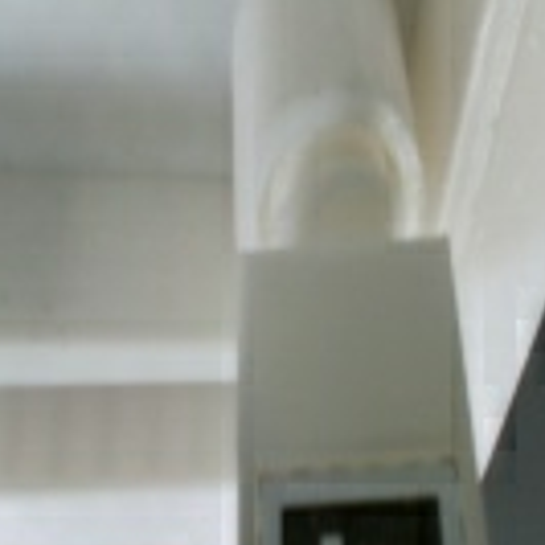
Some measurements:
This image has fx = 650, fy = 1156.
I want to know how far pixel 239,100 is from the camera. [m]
~0.123 m
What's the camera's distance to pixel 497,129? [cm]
~11.0 cm
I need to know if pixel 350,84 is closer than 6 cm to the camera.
nope
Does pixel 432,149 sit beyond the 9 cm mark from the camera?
yep
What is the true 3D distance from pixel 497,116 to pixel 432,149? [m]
~0.015 m
